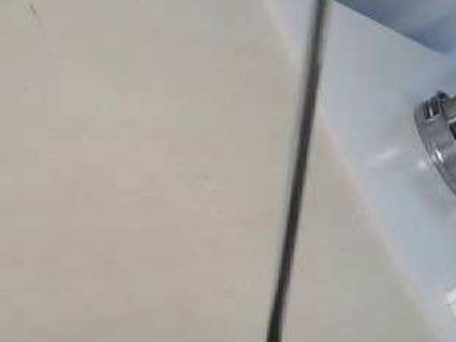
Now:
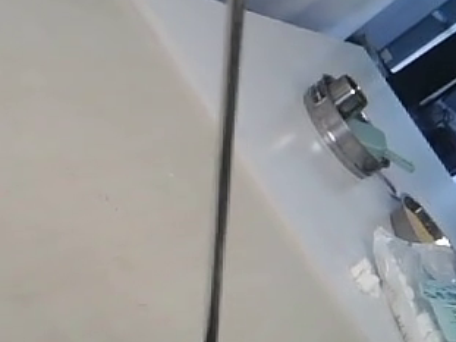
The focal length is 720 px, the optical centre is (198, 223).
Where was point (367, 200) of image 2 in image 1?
out of view
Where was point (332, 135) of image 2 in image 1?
[440, 155]
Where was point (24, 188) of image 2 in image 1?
[128, 153]
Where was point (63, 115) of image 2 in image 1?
[175, 88]
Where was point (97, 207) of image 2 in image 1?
[197, 185]
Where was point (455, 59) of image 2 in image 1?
out of view
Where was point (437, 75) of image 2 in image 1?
out of view
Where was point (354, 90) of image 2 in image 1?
out of view
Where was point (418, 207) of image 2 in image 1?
out of view
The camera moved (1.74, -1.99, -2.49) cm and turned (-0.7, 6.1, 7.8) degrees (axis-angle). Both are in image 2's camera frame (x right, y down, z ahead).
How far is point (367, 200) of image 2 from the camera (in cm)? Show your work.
Same point in image 1: out of view, so can't triangulate
Estimated depth ~ 125.8 cm
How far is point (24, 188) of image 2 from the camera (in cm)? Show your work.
Same point in image 1: (128, 153)
Lens distortion: small
With the camera's turn undone = (128, 153) rotated by (0.7, -6.1, -7.8) degrees = (40, 158)
Disparity in y = 158 - 188 = -30 px
Pixels from centre = 158 - 223 = -65 px
Depth = (focal length * move down - pixels from centre * move ahead) / disparity = (720 * (-1.99) - (-65) * (-2.49)) / (-30) = (-1432.8 - 161.85) / (-30) = -1594.65 / (-30) = 53.2 cm
